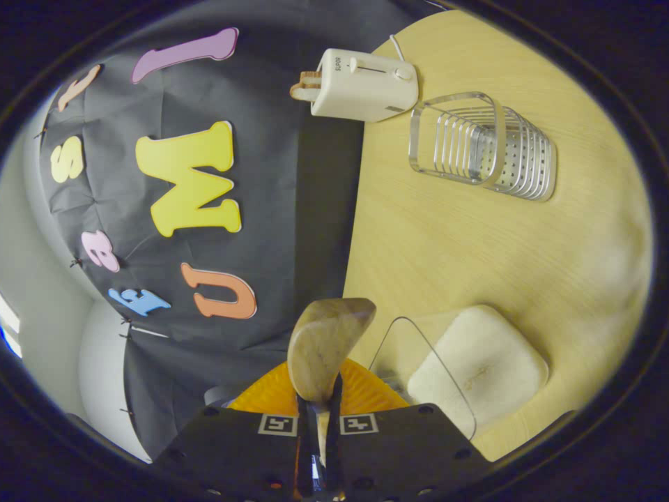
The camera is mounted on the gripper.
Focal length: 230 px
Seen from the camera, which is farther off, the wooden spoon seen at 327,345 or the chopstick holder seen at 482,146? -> chopstick holder
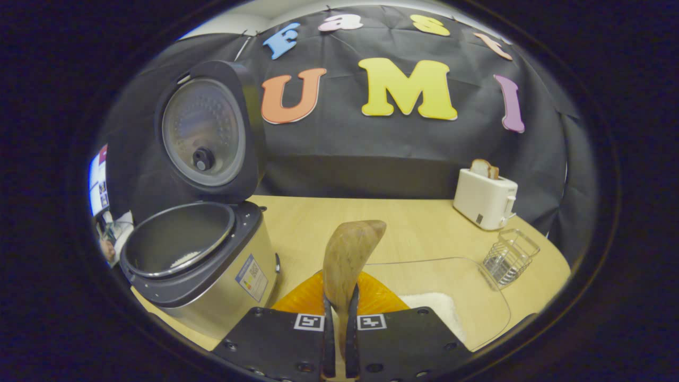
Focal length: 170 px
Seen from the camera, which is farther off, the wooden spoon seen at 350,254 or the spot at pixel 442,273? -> spot at pixel 442,273
